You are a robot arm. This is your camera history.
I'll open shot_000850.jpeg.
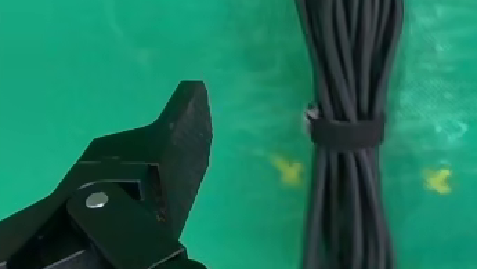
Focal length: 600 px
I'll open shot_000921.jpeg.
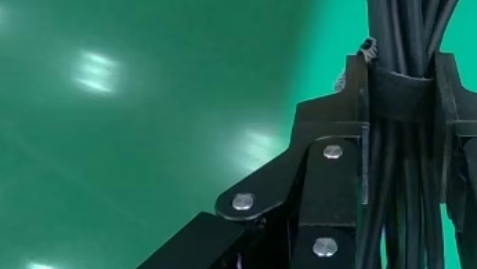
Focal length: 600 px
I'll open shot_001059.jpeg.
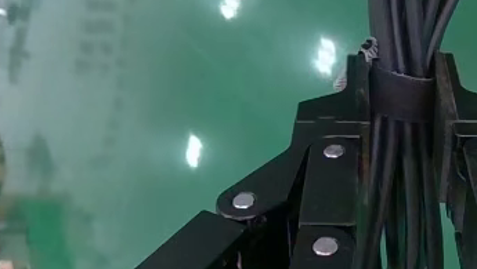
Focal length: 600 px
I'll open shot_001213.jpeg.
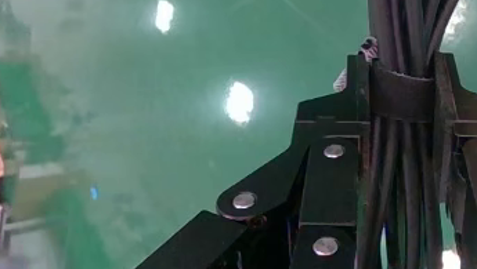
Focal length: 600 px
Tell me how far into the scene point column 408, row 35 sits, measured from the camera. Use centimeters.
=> The depth is 14.9 centimeters.
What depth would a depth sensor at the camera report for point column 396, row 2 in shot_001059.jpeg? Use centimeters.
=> Roughly 14.7 centimeters.
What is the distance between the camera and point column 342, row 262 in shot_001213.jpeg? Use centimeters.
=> Somewhere near 9.2 centimeters.
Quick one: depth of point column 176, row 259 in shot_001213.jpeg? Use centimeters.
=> Roughly 10.1 centimeters from the viewpoint.
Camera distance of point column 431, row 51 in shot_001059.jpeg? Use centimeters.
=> Roughly 15.0 centimeters.
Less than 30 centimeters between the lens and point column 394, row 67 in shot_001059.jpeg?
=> Yes.
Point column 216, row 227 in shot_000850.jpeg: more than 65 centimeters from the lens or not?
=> No.
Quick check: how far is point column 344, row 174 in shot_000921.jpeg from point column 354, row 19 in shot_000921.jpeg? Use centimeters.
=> Roughly 31.6 centimeters in a straight line.
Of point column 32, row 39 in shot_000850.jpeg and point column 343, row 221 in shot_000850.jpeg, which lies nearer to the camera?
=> The nearer one is point column 343, row 221 in shot_000850.jpeg.
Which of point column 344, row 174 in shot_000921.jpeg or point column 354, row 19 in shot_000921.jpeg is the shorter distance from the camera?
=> Point column 344, row 174 in shot_000921.jpeg.
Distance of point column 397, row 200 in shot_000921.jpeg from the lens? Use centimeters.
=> The depth is 16.0 centimeters.
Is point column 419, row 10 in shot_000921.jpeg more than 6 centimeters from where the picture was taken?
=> Yes.
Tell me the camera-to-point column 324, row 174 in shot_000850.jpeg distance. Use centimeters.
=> Close to 24.2 centimeters.
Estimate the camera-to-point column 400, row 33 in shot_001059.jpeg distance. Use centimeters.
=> It's roughly 14.8 centimeters from the lens.
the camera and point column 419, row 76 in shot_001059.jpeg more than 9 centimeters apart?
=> Yes.
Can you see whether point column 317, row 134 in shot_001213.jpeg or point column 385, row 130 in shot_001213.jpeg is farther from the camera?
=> I think point column 385, row 130 in shot_001213.jpeg.
